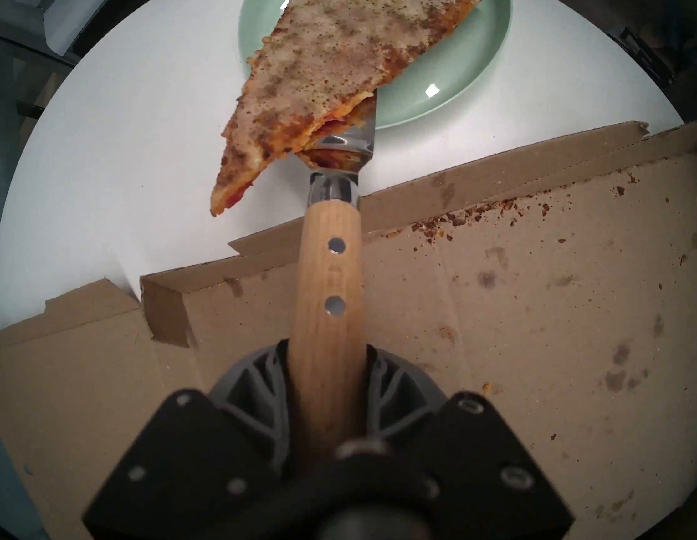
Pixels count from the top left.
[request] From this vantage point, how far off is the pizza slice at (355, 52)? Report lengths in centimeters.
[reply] 15.1
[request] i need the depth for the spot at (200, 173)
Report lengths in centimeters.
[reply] 22.7
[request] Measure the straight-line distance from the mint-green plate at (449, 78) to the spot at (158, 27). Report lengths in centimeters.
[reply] 27.2
